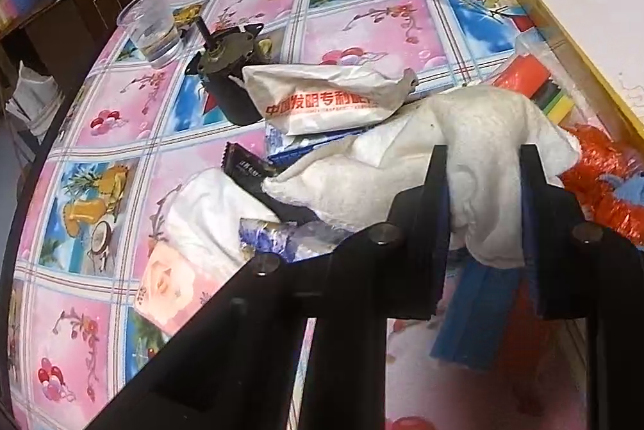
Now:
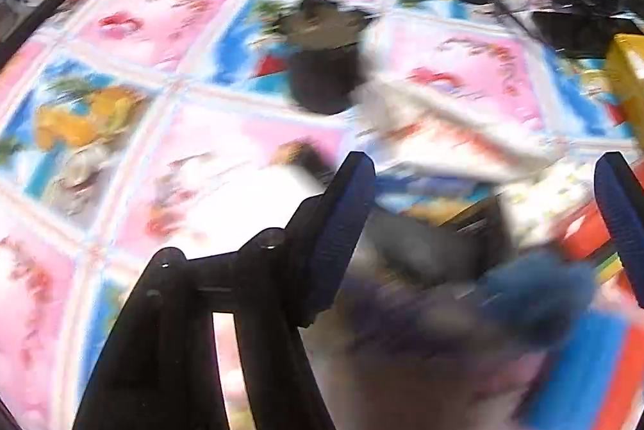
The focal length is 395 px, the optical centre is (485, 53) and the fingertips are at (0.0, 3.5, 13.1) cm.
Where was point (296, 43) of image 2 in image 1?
[205, 72]
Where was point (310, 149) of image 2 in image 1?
[232, 148]
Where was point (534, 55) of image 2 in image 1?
[435, 0]
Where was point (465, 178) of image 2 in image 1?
[349, 130]
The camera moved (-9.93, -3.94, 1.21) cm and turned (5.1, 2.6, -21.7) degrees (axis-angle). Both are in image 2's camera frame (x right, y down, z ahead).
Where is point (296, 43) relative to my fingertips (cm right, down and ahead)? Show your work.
In image 1: (205, 72)
Lens distortion: too large to triangulate
Depth by eye ≈ 22.3 cm
Right of the camera ≈ -11.6 cm
Down from the camera ≈ -0.6 cm
Offset = (right, down, depth) - fingertips = (-11.6, -0.6, 22.3) - (0.0, 3.5, 13.1) = (-11.6, -4.1, 9.2) cm
Would the fingertips close on that exact spot? no
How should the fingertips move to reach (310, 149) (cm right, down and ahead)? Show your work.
In image 1: (232, 148)
Lens distortion: too large to triangulate
Depth by eye ≈ 19.9 cm
Right of the camera ≈ -9.7 cm
Down from the camera ≈ 5.3 cm
Offset = (right, down, depth) - fingertips = (-9.7, 5.3, 19.9) - (0.0, 3.5, 13.1) = (-9.7, 1.8, 6.8) cm
Would the fingertips close on that exact spot? no
